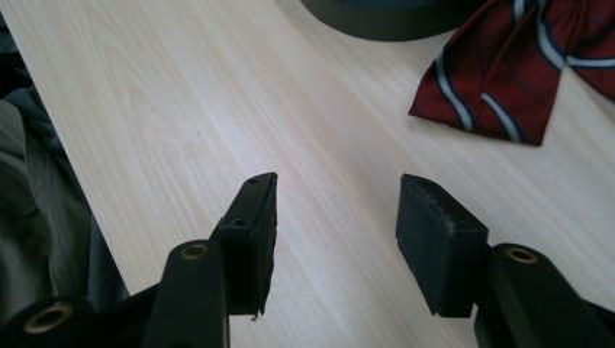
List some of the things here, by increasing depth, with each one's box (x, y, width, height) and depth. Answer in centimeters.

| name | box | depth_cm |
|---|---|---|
| dark red striped necktie | [410, 0, 205, 145] | 15.6 |
| dark grey cloth | [0, 88, 128, 237] | 28.6 |

